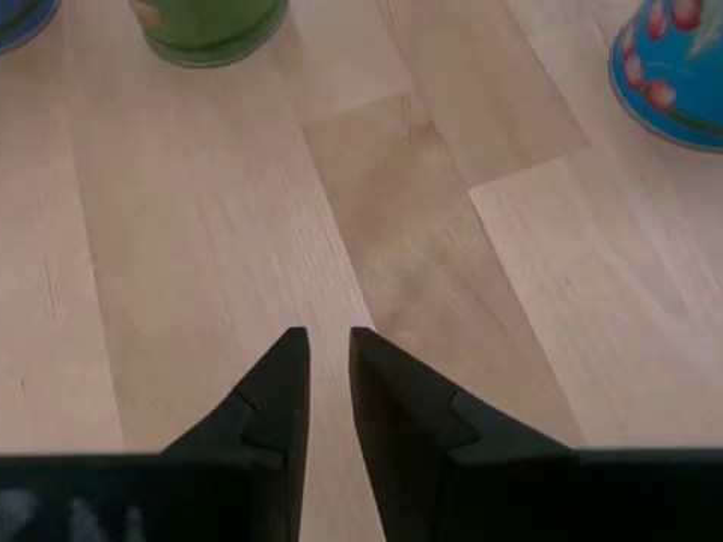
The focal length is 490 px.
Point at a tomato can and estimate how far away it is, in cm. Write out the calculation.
Position in the image: (202, 32)
Endpoints: (143, 33), (273, 33)
Apparent size = 273 - 143 = 130 px
Actual size: about 5.5 cm
Distance = focal length * actual size / apparent size = 490 * 5.5 / 130 = 20.7 cm
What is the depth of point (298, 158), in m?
0.19
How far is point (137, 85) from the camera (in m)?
0.21
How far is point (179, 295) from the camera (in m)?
0.18
